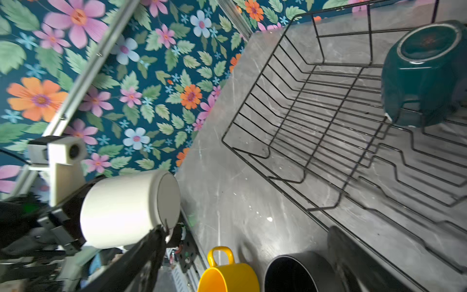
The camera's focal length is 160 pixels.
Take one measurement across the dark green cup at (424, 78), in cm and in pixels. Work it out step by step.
True size ≈ 12.5 cm
Opposite edges: (424, 25), (424, 127)
Apparent size = 127 - 25 = 102 px
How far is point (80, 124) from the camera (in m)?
0.55
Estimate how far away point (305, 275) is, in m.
0.28
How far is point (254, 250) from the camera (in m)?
0.36
